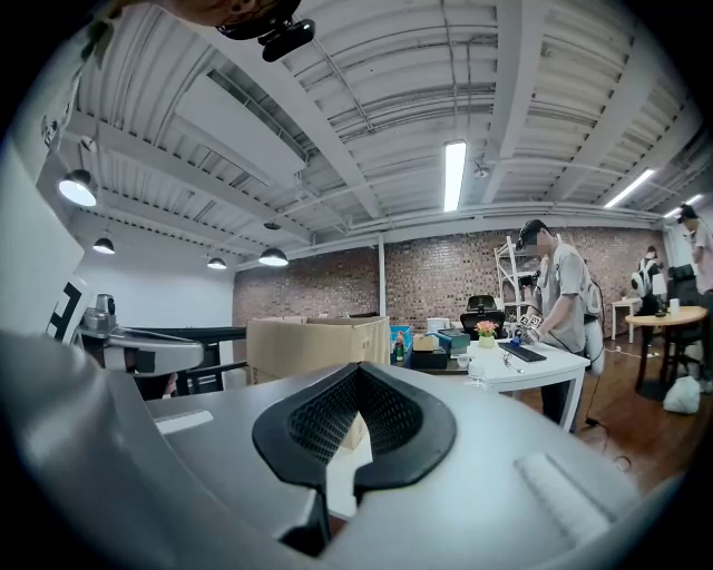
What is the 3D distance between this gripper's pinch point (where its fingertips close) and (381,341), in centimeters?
37.9

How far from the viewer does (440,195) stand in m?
2.623

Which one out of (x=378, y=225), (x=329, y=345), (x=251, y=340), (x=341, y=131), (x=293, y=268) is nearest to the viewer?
(x=329, y=345)

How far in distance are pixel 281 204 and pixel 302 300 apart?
7.402ft

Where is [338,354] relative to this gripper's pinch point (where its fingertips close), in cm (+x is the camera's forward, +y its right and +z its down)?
(22.4, -3.3, 10.2)

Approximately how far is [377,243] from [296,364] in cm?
319.2

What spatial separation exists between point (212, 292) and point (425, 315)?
6.362m

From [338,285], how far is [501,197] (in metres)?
3.765

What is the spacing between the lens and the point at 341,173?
184.9cm

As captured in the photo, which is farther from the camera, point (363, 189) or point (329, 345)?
point (363, 189)

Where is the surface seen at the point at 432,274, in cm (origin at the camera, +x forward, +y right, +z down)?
(292.5, 137.6, -10.6)

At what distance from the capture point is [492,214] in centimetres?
245.9

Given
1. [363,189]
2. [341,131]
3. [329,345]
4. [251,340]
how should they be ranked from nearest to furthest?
[329,345]
[251,340]
[341,131]
[363,189]

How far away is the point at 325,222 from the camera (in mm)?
3647

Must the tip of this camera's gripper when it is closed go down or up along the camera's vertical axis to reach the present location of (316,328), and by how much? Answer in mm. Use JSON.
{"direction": "down", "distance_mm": 56}

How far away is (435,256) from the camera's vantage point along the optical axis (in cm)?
294.8

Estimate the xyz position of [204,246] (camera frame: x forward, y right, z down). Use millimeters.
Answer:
(4349, -5033, -1106)

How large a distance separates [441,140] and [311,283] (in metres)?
3.684

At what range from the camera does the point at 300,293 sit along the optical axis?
4084 millimetres

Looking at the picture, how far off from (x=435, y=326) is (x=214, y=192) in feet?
10.942

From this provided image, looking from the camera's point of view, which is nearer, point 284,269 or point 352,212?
point 352,212

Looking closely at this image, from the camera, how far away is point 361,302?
3414 mm

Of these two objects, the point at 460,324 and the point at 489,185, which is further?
the point at 460,324

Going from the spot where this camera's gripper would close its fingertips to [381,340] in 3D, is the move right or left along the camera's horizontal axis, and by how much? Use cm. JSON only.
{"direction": "right", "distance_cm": 7.5}

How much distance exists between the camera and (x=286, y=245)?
15.302ft

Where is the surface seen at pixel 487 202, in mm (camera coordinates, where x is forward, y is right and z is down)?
(2130, 2053, -1238)

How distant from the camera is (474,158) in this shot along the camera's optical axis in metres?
1.711
